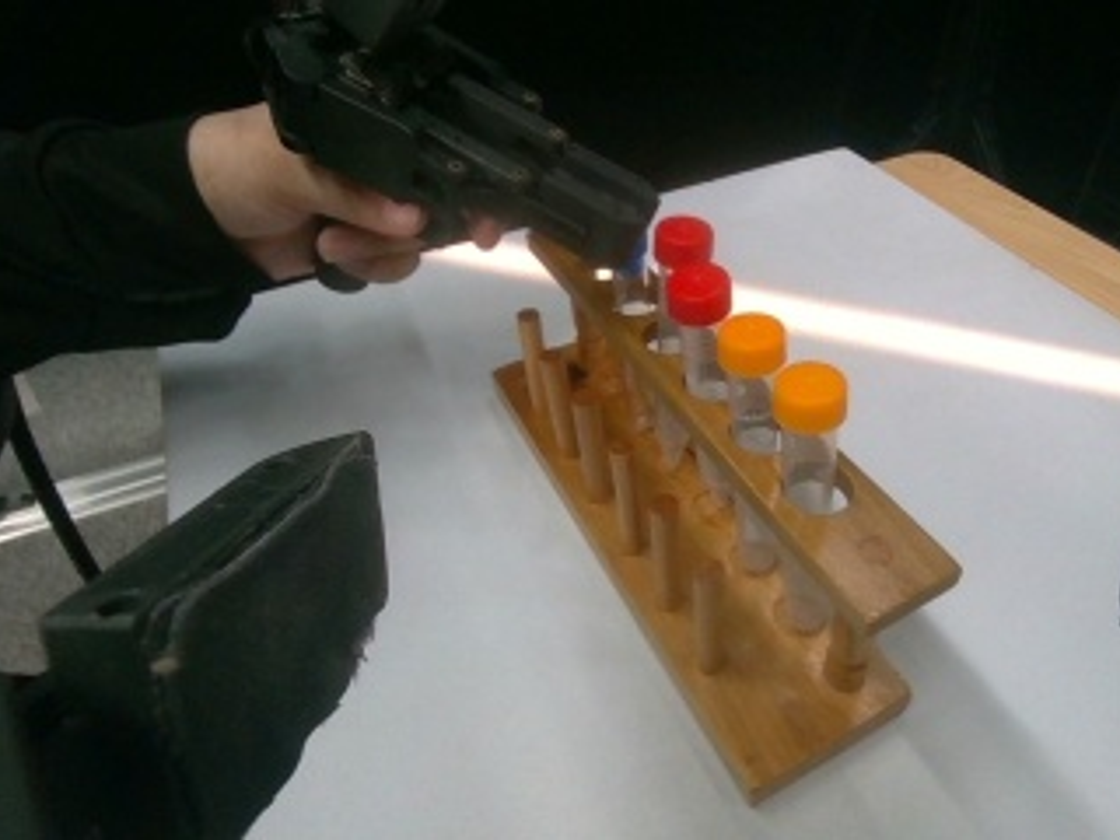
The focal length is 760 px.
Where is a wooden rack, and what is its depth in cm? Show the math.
Location: (792, 691)
Endpoints: (605, 282), (877, 723)
Size in pixels = sqrt((877 - 605)**2 + (723 - 282)**2) = 518 px
Actual size ~ 19.7 cm
Depth = focal length * actual size / size in pixels = 760 * 19.7 / 518 = 28.9 cm
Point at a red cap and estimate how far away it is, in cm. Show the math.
Location: (698, 288)
Endpoints: (670, 294), (729, 294)
Size in pixels = 729 - 670 = 59 px
Actual size ~ 1.8 cm
Depth = focal length * actual size / size in pixels = 760 * 1.8 / 59 = 23.2 cm
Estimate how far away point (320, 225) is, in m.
0.304
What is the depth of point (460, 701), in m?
0.278
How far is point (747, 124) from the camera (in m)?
1.433
